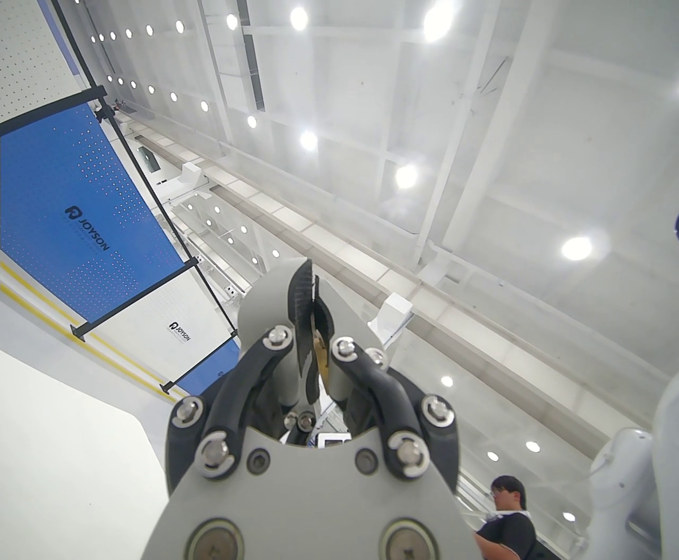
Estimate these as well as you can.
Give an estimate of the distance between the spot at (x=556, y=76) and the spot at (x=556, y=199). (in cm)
I'd say 119.0 cm.
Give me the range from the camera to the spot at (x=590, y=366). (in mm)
It's roughly 3389 mm from the lens.
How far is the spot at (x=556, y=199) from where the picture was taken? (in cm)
Its depth is about 280.4 cm.
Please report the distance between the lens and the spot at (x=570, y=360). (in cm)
Depth: 353.1 cm.
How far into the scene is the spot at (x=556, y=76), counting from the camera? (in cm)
It's about 222.7 cm away.
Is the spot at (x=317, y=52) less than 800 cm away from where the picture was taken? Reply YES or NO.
YES
